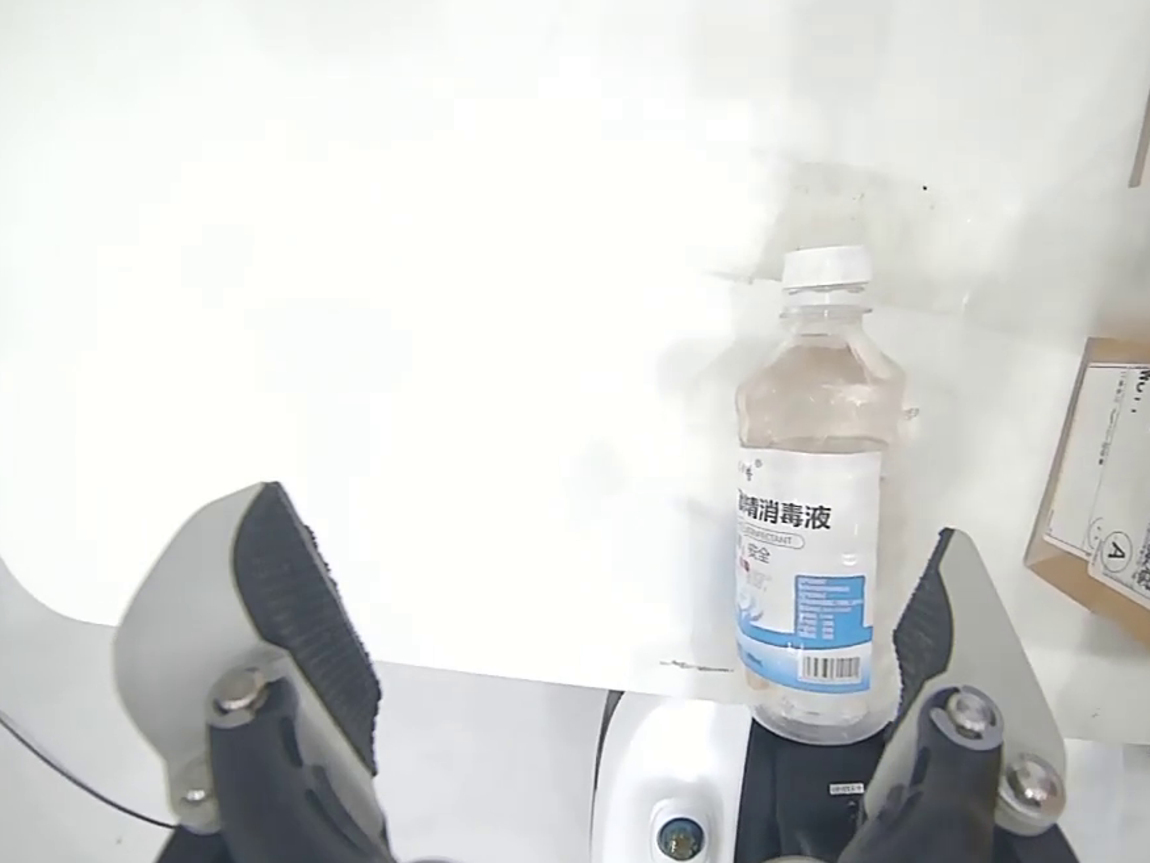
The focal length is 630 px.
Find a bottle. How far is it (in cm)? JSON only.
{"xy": [821, 413], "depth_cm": 20.6}
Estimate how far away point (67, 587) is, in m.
0.31
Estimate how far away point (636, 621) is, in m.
0.30
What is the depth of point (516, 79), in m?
0.23
